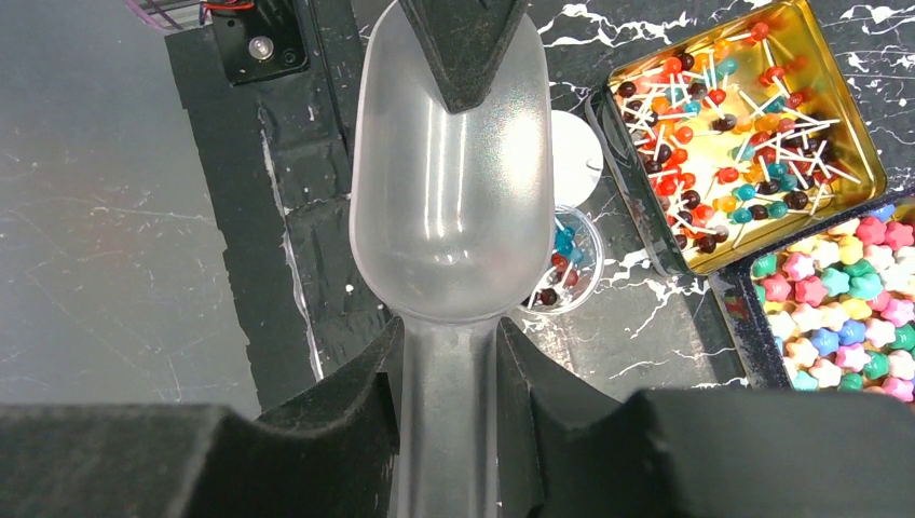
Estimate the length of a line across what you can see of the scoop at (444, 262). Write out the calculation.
True size ≈ 4.9 cm
Opposite edges: (354, 256), (543, 269)
Size in pixels = sqrt((543 - 354)^2 + (269 - 256)^2) = 189 px
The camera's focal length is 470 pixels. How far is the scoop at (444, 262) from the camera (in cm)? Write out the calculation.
Depth = focal length * true size / size in pixels = 470 * 4.9 / 189 = 12.2 cm
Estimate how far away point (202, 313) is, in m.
0.39
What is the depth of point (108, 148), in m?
0.39
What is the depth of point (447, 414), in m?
0.12
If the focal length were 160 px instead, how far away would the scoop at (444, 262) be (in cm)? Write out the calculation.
Depth = focal length * true size / size in pixels = 160 * 4.9 / 189 = 4.1 cm
